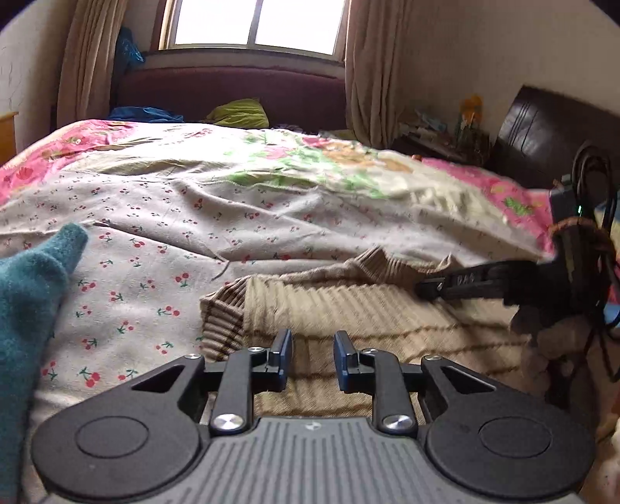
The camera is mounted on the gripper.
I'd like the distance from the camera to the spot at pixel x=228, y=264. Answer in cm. 29.3 centimetres
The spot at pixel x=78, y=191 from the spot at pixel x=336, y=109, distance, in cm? 187.9 centimetres
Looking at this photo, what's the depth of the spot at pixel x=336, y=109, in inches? 70.9 inches
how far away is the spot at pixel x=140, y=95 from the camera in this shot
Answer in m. 1.467 metres
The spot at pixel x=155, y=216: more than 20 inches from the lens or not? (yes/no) no
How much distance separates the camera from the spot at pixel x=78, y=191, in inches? 11.5 inches
